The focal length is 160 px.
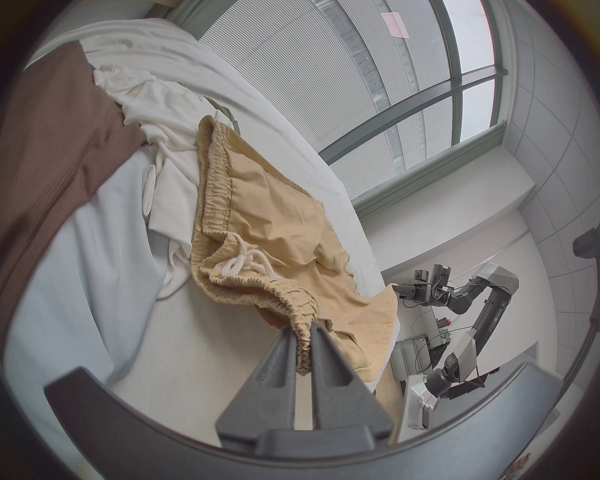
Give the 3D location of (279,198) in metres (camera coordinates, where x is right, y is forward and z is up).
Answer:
(-0.036, 0.288, 0.076)

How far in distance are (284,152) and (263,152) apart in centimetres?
15.2

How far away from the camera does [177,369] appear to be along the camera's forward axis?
3.55 inches

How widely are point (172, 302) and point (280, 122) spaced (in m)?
0.842

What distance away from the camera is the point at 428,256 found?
1.869 meters

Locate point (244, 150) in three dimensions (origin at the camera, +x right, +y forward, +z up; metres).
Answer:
(-0.088, 0.232, 0.144)

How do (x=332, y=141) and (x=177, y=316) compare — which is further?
(x=332, y=141)

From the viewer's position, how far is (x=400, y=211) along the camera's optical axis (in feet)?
6.247

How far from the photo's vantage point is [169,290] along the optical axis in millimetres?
116

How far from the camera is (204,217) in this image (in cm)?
14.0

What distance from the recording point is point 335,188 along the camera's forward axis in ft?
3.394

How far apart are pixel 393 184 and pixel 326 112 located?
112.3 centimetres

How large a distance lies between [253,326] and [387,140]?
5.719ft

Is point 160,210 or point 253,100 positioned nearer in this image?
point 160,210

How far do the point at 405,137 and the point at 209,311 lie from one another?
1890mm

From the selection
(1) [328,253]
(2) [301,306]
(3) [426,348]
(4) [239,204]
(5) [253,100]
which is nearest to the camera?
(2) [301,306]

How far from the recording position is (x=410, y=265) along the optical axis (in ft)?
6.640

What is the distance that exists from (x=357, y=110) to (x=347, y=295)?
1459 millimetres

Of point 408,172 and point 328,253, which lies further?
point 408,172

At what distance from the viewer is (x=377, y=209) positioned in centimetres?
201.1

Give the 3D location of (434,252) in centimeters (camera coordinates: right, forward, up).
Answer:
(179.1, 175.2, -15.5)

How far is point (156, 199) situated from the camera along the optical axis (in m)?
0.105

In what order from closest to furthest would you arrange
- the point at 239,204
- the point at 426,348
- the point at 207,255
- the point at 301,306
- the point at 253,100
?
the point at 301,306, the point at 207,255, the point at 239,204, the point at 253,100, the point at 426,348
